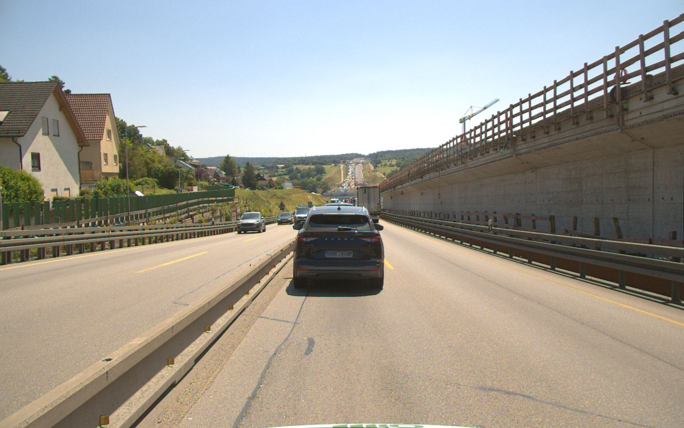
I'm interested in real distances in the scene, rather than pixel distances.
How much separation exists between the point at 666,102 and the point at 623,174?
458 centimetres

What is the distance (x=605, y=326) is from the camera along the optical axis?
7811 millimetres

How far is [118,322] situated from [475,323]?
5005mm

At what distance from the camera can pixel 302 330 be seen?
24.3 ft

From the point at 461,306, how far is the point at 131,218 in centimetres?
2578

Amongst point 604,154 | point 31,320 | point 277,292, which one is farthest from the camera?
point 604,154

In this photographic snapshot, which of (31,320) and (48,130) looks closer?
(31,320)

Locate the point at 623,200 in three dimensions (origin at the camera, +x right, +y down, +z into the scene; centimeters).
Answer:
(921, -32, 1918)

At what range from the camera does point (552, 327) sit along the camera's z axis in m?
7.66

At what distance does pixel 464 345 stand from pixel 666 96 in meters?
11.5

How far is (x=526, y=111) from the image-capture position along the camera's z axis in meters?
25.0

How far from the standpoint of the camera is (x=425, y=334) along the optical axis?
7.26 metres

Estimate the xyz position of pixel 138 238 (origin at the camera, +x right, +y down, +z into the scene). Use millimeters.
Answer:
(-10018, 1278, 27582)

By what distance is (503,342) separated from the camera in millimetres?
6858

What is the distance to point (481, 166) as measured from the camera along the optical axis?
3337cm

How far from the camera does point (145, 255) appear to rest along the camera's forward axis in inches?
793

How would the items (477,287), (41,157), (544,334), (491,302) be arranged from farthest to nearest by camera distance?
(41,157)
(477,287)
(491,302)
(544,334)

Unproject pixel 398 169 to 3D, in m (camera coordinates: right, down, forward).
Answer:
(7.07, -5.35, 79.13)

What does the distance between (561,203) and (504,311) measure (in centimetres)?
1681

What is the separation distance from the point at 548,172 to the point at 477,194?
13.2m

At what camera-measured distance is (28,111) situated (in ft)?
143

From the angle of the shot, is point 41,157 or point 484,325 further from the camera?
point 41,157

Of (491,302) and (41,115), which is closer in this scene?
(491,302)
